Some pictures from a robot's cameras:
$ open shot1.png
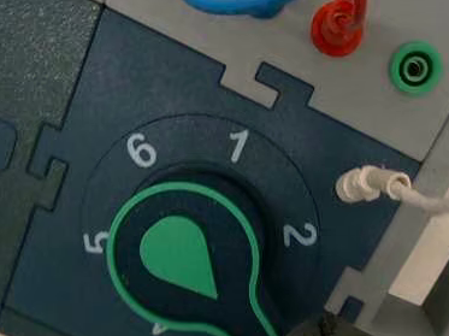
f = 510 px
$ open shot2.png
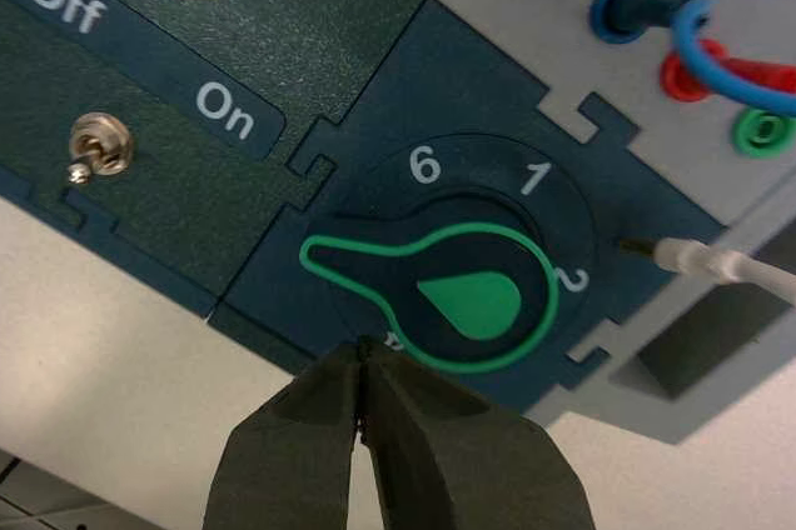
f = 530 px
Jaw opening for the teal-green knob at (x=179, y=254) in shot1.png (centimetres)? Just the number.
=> 4.1
